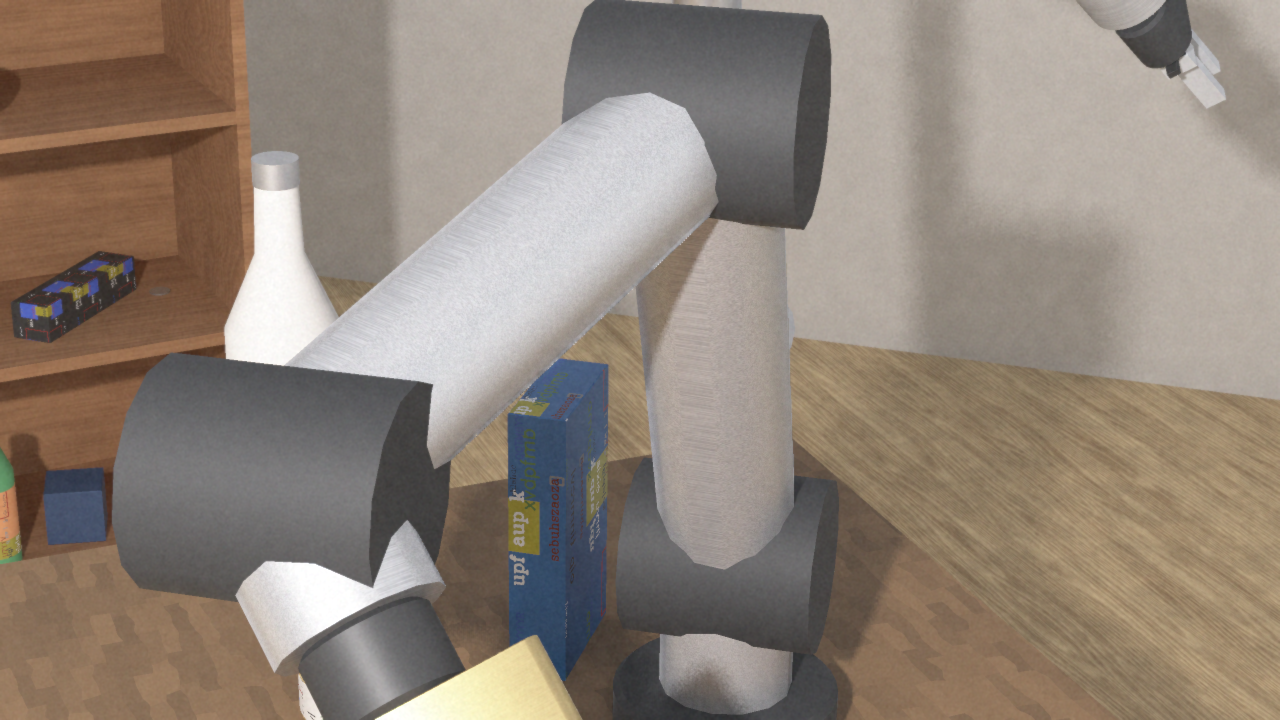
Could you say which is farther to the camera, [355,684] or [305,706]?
[305,706]

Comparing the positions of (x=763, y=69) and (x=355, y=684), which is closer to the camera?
(x=355, y=684)

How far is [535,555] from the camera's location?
1384 millimetres

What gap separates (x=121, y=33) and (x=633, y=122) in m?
1.624

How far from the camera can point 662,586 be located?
1.277 metres

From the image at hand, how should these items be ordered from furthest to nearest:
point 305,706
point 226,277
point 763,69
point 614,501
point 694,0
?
point 226,277 > point 614,501 > point 694,0 > point 305,706 > point 763,69

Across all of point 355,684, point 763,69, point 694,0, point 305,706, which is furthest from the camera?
point 694,0

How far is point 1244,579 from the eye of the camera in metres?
3.019

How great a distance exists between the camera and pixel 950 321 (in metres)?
3.703

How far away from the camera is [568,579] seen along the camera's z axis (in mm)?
1391

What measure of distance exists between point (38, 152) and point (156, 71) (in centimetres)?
17.3

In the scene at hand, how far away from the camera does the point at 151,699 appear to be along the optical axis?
1386 mm

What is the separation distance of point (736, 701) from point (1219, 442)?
89.61 inches

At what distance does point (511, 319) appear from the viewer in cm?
97.9

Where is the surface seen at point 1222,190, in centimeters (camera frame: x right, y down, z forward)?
(90.9, -26.5, 348.8)

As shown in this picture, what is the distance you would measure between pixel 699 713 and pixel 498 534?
1.069ft

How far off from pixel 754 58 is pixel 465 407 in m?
0.221

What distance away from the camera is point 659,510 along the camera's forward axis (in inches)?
50.31

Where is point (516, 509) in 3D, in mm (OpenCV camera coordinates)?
(-76, 92, 1375)

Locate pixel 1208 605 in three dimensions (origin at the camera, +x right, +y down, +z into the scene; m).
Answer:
(0.751, 0.324, 2.951)

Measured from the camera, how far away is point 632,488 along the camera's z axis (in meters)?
1.293

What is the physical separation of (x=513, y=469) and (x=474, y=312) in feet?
1.322
